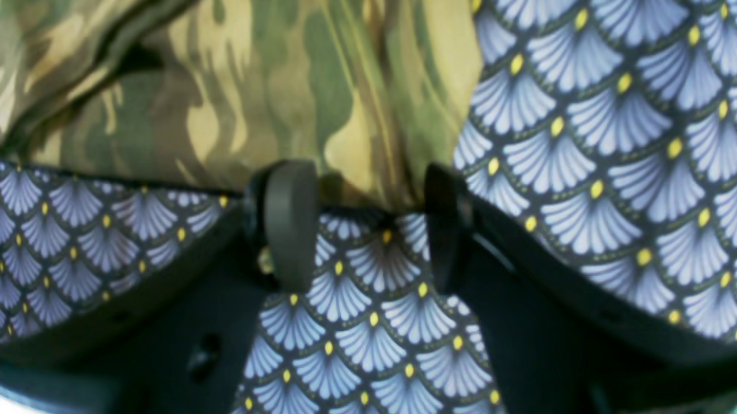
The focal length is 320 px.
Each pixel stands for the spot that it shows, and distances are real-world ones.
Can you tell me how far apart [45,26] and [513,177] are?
0.208 m

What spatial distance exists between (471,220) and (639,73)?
0.094m

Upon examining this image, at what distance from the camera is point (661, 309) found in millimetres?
121

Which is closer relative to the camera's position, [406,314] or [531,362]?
[531,362]

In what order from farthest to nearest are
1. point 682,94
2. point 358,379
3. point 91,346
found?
point 358,379 → point 682,94 → point 91,346

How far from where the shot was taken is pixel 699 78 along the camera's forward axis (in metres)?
0.109

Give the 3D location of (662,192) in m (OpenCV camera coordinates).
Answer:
(0.108, -0.006, 0.115)

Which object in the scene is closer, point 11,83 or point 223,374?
point 223,374

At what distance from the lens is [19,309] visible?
0.172m

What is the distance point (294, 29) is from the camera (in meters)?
0.124

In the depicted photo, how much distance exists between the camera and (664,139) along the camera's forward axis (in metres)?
0.113

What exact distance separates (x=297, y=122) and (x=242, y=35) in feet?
0.133

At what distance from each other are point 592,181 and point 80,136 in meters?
0.220

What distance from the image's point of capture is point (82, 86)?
13.8 cm

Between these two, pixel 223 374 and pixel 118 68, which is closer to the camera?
pixel 223 374

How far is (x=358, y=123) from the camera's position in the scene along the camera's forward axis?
12.3 centimetres

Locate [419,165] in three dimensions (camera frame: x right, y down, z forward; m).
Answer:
(0.020, -0.017, 0.125)

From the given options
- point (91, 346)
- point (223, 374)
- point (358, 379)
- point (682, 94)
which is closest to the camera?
point (91, 346)

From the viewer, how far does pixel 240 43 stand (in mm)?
126

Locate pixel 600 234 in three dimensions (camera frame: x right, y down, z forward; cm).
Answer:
(9.0, 1.0, 12.2)

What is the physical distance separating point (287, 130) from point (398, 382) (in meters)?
0.124

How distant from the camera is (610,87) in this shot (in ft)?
0.379

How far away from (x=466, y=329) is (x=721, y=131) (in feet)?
0.391
